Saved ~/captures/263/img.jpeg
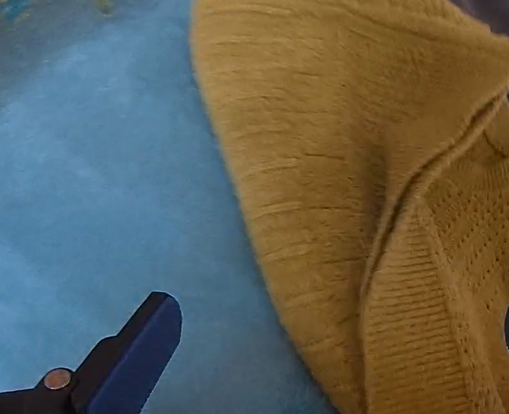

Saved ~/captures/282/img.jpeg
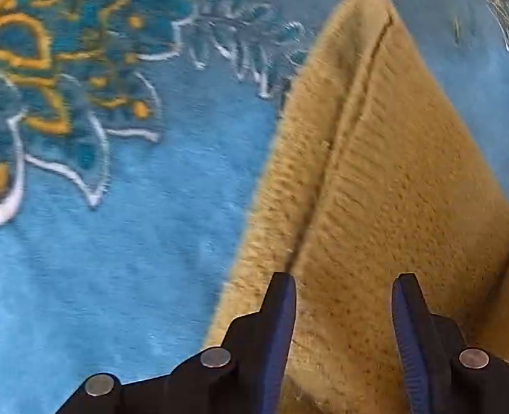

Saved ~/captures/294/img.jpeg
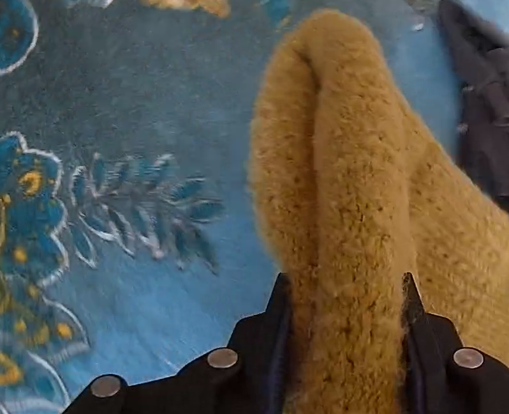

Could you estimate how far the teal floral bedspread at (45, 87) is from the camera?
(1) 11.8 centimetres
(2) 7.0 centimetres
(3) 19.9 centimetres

3

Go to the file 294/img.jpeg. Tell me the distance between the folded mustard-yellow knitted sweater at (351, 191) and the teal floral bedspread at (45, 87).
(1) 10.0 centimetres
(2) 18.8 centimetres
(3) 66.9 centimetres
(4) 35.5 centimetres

2

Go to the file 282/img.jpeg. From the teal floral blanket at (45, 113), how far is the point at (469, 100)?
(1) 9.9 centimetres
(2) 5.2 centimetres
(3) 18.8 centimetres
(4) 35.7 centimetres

4

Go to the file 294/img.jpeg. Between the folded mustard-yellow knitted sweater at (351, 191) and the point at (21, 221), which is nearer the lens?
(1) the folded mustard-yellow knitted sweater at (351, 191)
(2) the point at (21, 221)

1

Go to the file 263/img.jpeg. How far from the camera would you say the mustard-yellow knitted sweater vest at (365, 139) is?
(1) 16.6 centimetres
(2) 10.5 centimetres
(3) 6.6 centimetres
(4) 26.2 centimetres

4

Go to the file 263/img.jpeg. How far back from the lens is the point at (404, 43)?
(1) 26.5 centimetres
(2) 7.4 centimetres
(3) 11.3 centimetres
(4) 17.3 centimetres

1

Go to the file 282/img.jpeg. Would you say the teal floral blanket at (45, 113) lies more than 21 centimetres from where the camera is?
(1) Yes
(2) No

2

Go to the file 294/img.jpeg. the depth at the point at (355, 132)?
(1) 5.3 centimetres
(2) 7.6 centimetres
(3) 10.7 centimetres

3

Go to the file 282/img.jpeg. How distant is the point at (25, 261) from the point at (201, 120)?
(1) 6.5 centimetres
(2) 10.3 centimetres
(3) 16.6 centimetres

2

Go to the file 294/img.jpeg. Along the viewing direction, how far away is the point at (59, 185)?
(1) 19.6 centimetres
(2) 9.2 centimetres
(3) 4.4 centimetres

1

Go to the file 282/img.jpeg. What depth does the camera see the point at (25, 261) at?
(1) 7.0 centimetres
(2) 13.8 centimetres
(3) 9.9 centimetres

2

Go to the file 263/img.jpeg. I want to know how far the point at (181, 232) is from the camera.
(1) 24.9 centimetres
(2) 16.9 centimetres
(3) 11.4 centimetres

1

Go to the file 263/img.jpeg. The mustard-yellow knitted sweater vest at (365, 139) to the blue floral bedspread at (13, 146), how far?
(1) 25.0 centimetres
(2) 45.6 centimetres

1

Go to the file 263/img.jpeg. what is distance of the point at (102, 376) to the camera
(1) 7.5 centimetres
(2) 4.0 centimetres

1

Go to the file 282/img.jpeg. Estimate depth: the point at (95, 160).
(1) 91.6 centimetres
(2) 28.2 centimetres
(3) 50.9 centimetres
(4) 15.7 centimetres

4

